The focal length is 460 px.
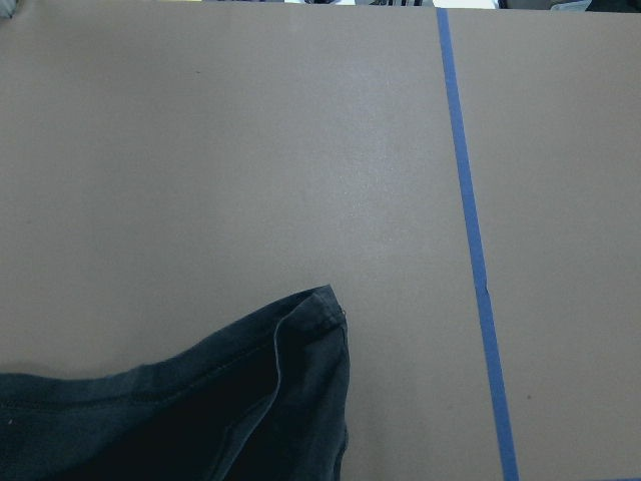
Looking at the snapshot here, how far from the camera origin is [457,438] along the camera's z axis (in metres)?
0.298

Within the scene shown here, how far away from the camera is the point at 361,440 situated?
0.294 metres

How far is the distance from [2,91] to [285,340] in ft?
0.993

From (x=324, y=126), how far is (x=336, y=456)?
0.799 feet

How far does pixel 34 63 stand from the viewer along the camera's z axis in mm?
380

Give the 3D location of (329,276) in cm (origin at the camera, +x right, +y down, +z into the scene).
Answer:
(0.5, 2.7, 33.2)

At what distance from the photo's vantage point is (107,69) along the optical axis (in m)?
0.382

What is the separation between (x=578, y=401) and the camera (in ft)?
1.022

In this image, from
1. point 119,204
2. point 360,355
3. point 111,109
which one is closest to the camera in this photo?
point 360,355

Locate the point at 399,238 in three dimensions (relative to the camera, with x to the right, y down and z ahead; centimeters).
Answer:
(5.8, 0.0, 34.6)

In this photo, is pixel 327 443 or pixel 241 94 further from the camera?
pixel 241 94

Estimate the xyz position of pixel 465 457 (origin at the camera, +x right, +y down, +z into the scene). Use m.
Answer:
(0.091, 0.139, 0.295)

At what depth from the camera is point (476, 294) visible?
334 mm

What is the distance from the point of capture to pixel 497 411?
306 millimetres

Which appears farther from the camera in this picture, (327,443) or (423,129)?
(423,129)

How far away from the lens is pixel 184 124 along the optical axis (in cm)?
36.9

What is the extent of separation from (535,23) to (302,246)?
1.024 ft

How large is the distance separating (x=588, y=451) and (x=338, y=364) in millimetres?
172

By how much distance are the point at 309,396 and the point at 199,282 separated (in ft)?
0.356

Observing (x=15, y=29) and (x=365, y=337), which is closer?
(x=365, y=337)

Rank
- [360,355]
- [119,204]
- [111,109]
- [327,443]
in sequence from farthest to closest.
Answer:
[111,109] > [119,204] > [360,355] > [327,443]

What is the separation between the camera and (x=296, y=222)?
0.345 m

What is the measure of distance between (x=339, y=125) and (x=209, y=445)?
252 millimetres
